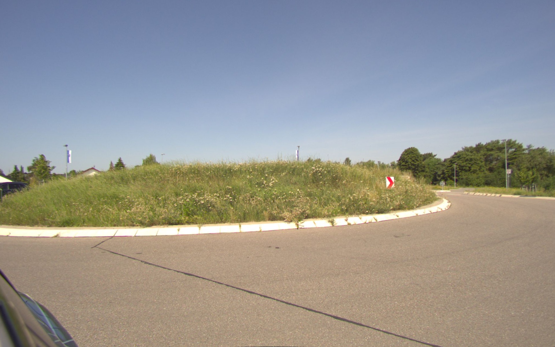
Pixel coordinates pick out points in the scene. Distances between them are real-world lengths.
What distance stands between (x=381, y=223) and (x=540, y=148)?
90957 millimetres

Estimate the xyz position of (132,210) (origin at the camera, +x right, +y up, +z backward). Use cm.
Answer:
(-397, -103, -812)

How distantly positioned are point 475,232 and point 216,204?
6623 mm

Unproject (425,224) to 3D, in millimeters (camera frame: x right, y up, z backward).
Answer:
(4195, -1394, -7943)

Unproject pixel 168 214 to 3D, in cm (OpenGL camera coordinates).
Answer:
(-281, -111, -773)

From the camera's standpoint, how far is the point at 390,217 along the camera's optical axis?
877 cm

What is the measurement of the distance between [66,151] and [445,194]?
4014 cm

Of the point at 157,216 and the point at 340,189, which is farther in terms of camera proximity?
the point at 340,189

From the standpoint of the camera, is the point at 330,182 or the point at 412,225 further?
the point at 330,182

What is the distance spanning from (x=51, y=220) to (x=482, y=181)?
84.1 metres

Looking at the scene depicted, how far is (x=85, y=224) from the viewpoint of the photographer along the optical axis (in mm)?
7911

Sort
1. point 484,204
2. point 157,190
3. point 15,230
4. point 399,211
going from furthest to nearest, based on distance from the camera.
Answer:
point 484,204 > point 157,190 > point 399,211 > point 15,230

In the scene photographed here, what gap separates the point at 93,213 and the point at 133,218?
71.8 inches

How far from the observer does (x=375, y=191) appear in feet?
32.4

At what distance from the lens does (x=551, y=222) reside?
8.11 metres

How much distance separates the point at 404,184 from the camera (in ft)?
36.1

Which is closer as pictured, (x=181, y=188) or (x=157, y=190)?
(x=181, y=188)

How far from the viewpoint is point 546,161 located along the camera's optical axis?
65.3m

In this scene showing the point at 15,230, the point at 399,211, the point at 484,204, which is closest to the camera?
the point at 15,230

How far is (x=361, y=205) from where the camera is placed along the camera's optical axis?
9246 mm

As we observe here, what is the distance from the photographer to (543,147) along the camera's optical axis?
72.7 metres

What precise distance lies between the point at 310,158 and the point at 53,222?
1031cm

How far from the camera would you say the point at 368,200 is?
9.09 metres
